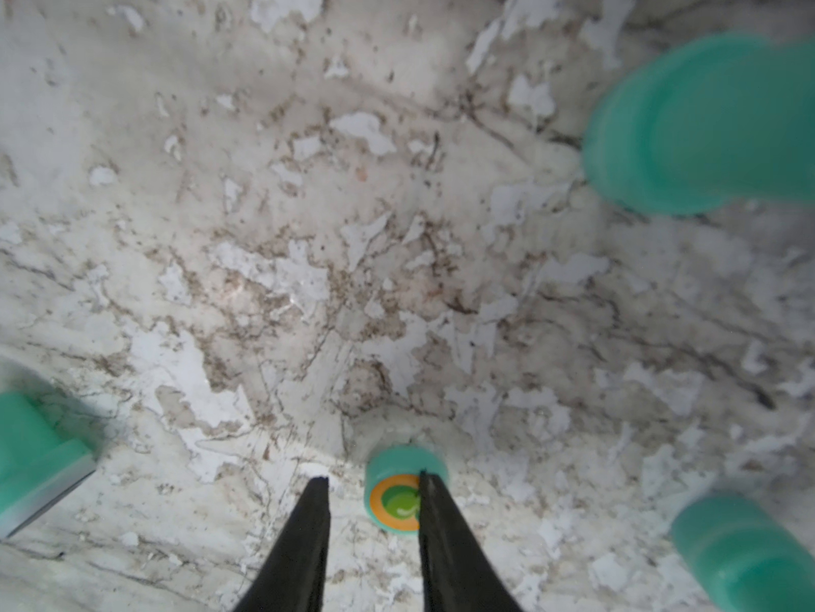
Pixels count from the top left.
[request] To get closer to the teal cap near (24, 464), which way should the gripper slide sideways in the camera's view, left or right?
[reply] left
[request] If a horizontal line swept down the image from its top edge, which would it touch first, the teal cap near (24, 464) or the green tube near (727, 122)?
[reply] the green tube
[request] If x were measured rightward from the left edge, which of the green tube and the image centre would have the higher x, the object or the centre?
[reply] the object
[request] Suppose the robot spins its wrist half a turn around the camera's viewing axis. Would the teal cap near (24, 464) then appear left or right of the green tube?
[reply] right
[request] If a background remover erased everything farther away than the nearer of the green tube and the teal cap near (24, 464), would the green tube survive?
[reply] yes
[request] Does the green tube fail to be nearer the camera than the teal cap near (24, 464)?
[reply] no
